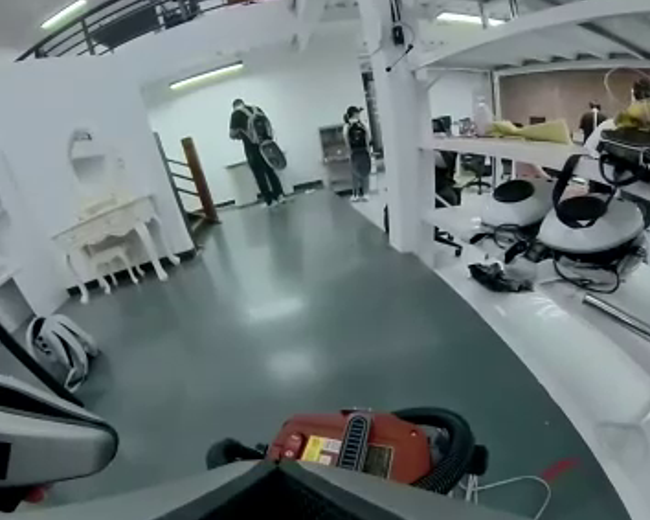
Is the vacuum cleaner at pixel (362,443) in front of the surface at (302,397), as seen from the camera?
yep
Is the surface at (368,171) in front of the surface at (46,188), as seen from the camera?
nope
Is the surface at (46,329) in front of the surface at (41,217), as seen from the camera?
yep
